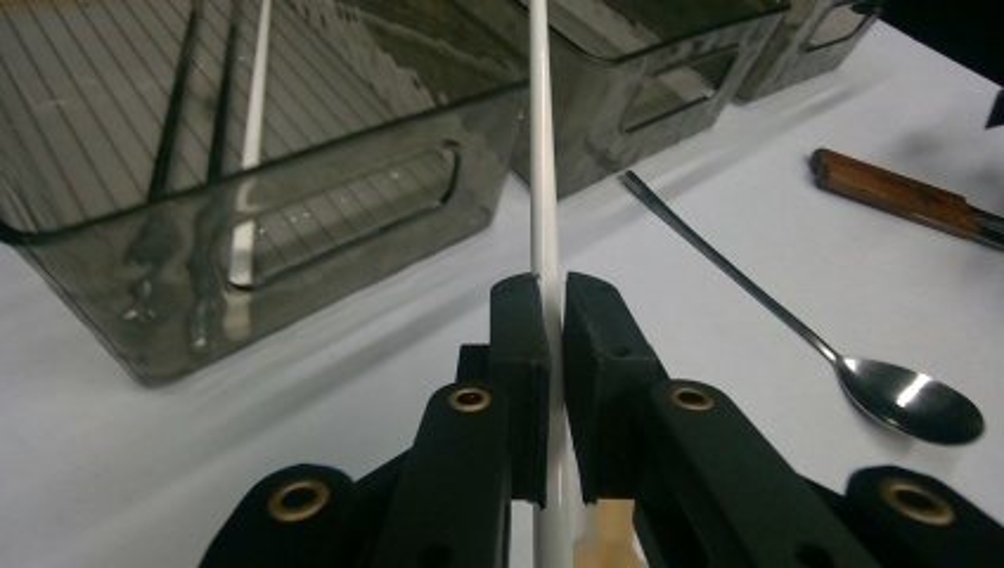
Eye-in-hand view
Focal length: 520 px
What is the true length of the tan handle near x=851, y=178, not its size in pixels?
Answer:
10.3 cm.
